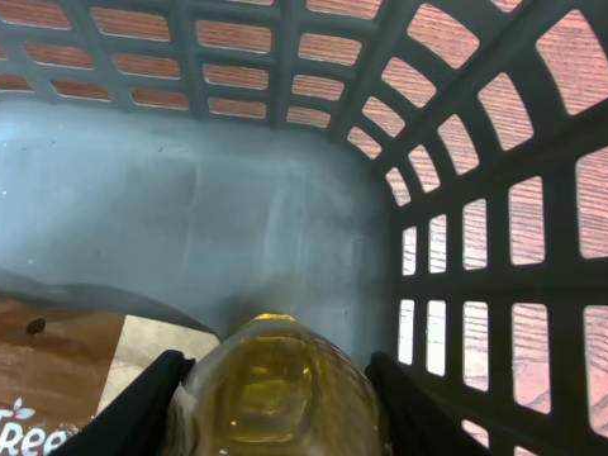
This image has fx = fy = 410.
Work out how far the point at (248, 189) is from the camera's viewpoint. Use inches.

I'd estimate 8.0in.

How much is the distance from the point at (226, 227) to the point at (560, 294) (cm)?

It's about 14.0cm.

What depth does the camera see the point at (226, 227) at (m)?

It's roughly 0.200m from the lens.

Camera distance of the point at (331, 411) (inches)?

About 3.0in from the camera.

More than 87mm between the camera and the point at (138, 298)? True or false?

True

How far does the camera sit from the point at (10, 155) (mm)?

191mm or so.

